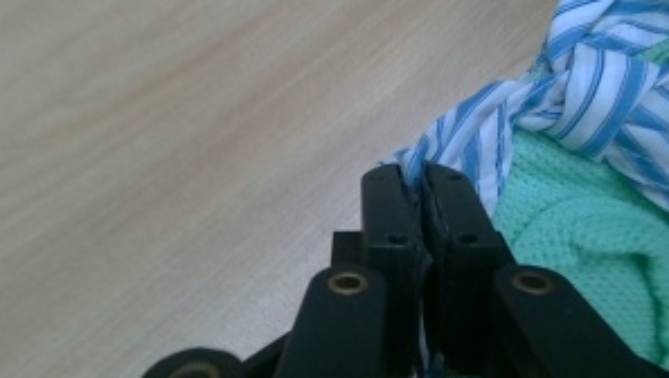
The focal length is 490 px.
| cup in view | 0 |
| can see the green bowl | 0 |
| distance from camera to pixel (199, 25) | 167mm |
| lens-to-pixel (609, 86) distance | 109mm |
